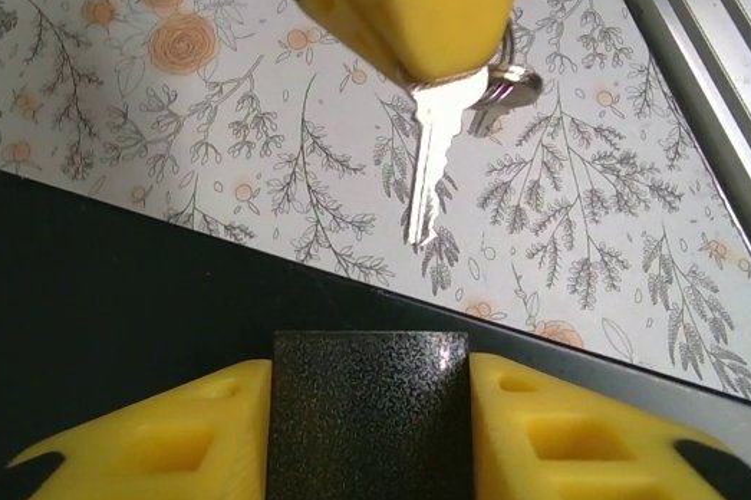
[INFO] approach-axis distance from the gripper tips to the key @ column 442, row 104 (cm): 2.3
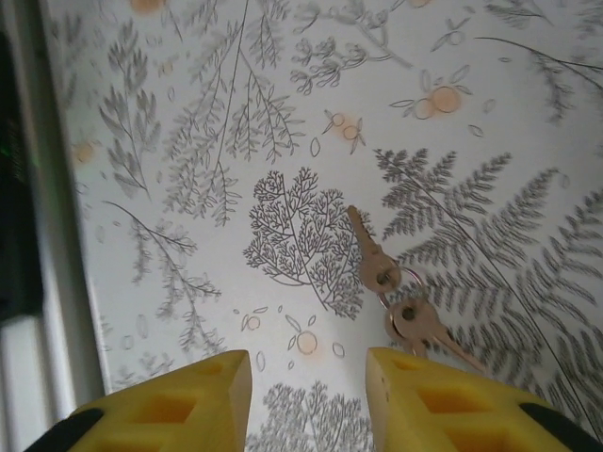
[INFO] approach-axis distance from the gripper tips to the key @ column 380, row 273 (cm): 6.2
